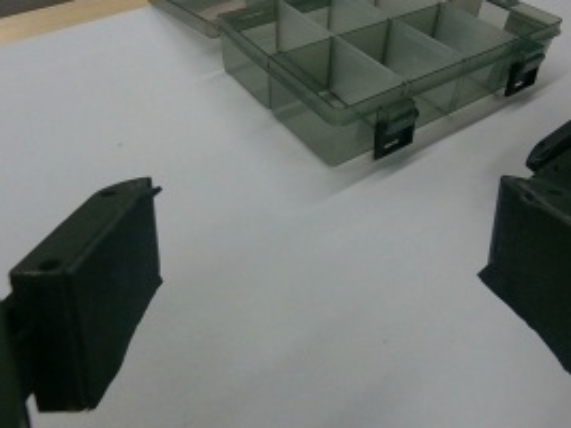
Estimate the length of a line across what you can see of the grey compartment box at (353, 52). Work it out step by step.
Physical size ≈ 22.5 cm
Edge pixels: (229, 72), (559, 20)
Size in pixels = √((559 − 229)² + (72 − 20)²) = 334 px
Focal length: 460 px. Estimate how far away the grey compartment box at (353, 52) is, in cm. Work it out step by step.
Distance = focal length × physical size ÷ size in pixels = 460 × 22.5 ÷ 334 = 31.0 cm
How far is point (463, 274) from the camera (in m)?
0.21
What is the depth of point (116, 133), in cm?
27.7
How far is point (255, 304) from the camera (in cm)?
19.7
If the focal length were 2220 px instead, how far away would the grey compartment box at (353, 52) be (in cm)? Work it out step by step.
Distance = focal length × physical size ÷ size in pixels = 2220 × 22.5 ÷ 334 = 149.6 cm
